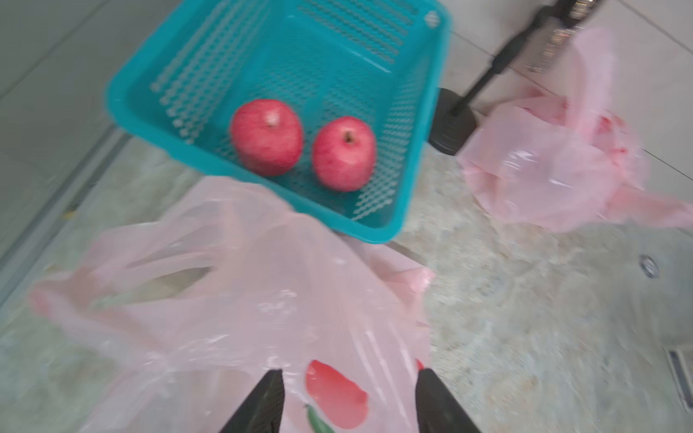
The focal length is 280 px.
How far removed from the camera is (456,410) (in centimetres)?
7.0

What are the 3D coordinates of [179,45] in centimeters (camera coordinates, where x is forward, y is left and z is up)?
(25.8, 15.3, 14.7)

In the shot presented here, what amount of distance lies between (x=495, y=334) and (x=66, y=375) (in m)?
0.443

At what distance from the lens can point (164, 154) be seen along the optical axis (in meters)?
0.308

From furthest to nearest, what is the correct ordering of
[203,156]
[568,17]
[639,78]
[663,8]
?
[639,78]
[663,8]
[568,17]
[203,156]

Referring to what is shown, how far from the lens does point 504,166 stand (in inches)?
14.84

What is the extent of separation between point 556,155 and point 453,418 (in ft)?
1.227

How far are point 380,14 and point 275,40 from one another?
0.156 m

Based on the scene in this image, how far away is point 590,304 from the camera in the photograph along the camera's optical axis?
16.23 inches

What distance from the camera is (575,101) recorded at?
33.7cm

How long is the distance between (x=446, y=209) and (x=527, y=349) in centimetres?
20.2

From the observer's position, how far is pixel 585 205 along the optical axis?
352 mm

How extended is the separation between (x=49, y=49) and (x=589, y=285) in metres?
0.723

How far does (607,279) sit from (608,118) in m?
0.246

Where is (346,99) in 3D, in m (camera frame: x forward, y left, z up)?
(0.406, 0.001, 0.160)

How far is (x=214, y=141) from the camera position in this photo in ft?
1.077

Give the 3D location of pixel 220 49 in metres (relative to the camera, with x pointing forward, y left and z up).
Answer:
(0.315, 0.141, 0.175)

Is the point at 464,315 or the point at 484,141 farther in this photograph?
the point at 484,141

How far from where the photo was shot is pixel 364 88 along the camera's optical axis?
0.424m

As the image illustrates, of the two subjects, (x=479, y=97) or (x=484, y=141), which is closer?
(x=484, y=141)

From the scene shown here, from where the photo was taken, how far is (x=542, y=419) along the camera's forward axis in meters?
0.333

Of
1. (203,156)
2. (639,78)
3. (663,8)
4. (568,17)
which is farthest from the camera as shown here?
(639,78)

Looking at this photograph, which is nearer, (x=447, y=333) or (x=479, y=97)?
(x=447, y=333)
